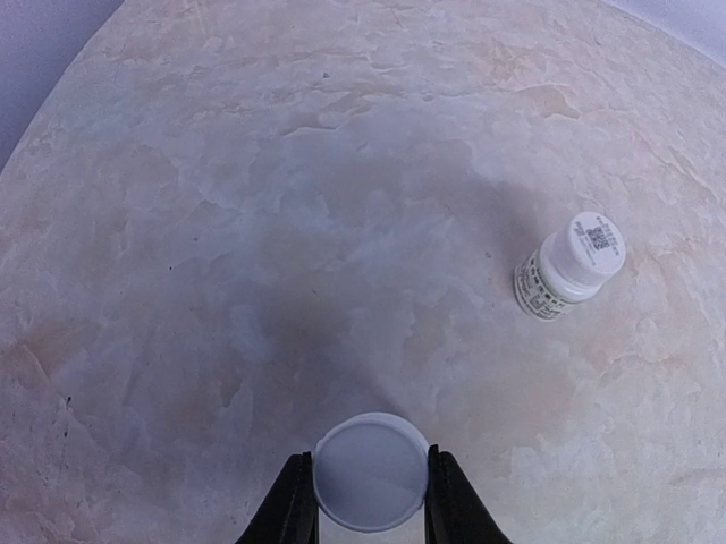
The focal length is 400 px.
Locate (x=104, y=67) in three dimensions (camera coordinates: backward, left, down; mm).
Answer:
(-209, 177, -140)

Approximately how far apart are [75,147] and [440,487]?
9.67 inches

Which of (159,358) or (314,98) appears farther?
(314,98)

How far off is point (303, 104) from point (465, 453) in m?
0.185

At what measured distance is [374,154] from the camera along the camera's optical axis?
0.624 ft

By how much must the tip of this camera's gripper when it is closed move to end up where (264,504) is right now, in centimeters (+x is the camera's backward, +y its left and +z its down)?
(2.5, 2.1, -0.4)

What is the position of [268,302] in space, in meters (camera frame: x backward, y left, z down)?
(-0.162, 0.039, 0.012)

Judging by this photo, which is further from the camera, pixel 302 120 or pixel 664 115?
pixel 664 115

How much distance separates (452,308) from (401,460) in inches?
3.45

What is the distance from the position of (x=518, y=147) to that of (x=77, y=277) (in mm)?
235

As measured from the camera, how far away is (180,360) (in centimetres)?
15.1

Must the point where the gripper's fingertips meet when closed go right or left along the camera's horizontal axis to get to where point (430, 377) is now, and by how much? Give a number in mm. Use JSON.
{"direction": "right", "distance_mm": 25}

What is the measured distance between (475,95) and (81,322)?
0.239m

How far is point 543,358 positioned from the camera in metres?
0.160

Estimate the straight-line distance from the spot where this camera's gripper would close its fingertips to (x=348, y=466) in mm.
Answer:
9

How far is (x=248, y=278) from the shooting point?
165 mm

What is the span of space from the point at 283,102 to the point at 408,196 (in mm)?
87

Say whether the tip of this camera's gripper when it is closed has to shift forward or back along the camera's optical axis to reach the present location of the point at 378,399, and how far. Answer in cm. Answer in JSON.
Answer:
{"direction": "forward", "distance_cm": 5.7}

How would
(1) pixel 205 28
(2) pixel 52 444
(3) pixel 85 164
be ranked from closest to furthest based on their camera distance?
(2) pixel 52 444 → (3) pixel 85 164 → (1) pixel 205 28

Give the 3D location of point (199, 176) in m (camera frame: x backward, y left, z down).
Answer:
(-0.181, 0.081, -0.047)

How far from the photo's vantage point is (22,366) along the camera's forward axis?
5.57 inches

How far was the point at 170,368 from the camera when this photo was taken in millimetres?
149

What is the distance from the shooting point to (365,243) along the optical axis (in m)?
0.173

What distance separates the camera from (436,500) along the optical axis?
0.250 ft

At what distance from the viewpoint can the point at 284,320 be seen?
0.160m

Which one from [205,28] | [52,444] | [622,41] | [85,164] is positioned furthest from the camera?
[622,41]

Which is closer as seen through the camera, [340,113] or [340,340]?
[340,340]
